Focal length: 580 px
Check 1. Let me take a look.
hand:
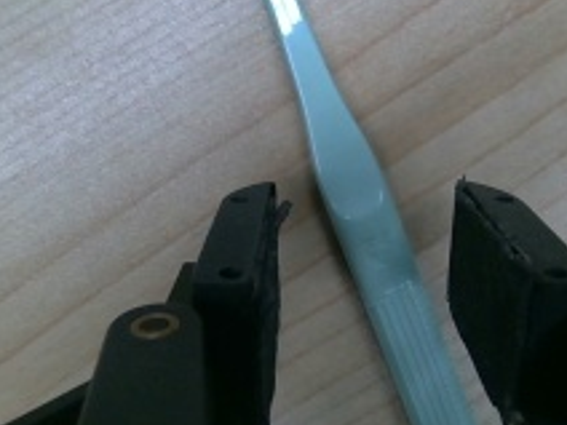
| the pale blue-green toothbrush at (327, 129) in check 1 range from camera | 11.2 cm |
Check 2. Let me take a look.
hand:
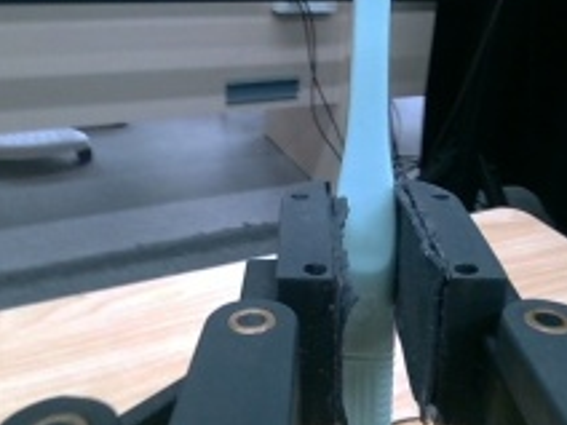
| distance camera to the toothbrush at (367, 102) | 11.3 cm |
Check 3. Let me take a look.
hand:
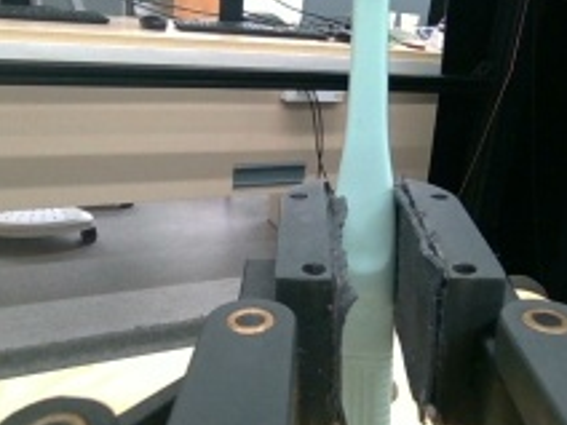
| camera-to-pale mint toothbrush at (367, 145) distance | 11.2 cm |
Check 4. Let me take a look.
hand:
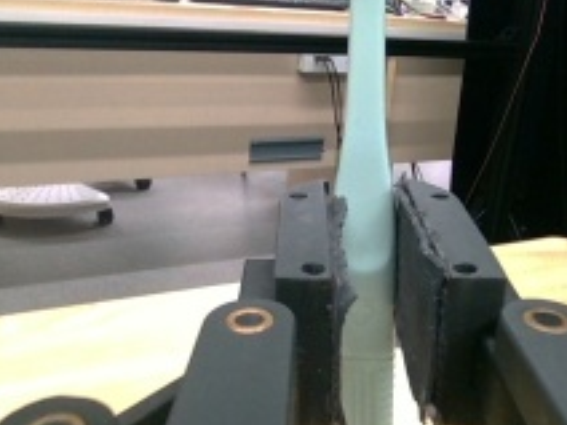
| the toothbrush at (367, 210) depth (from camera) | 11.0 cm |
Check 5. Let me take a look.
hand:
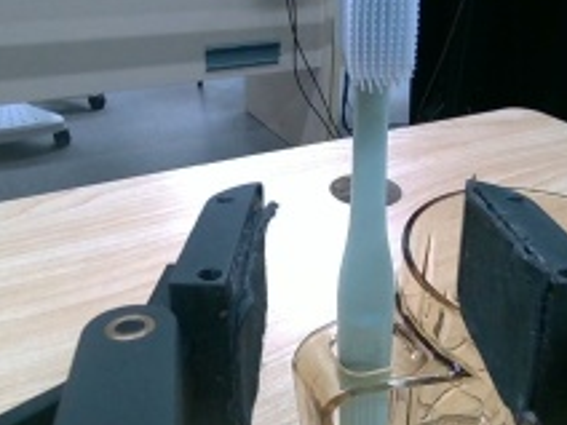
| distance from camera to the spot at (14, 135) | 189.1 cm |
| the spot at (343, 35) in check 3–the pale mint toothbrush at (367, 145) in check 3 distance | 170.0 cm |
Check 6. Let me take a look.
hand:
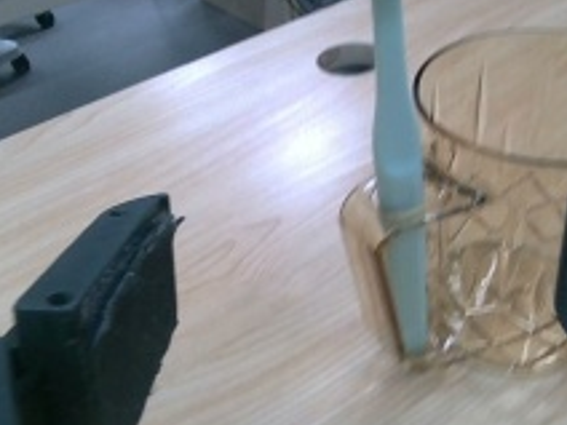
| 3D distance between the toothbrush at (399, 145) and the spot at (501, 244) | 5.2 cm |
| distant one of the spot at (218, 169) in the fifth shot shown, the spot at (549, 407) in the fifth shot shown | the spot at (218, 169) in the fifth shot shown |
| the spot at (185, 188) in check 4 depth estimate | 241.7 cm |
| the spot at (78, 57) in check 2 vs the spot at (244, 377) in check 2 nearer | the spot at (244, 377) in check 2 |
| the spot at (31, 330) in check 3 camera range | 154.8 cm |
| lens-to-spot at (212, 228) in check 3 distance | 227.3 cm |
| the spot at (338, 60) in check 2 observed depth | 165.1 cm |
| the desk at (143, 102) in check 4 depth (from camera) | 142.7 cm |
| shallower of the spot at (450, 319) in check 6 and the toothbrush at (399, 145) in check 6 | the toothbrush at (399, 145) in check 6 |
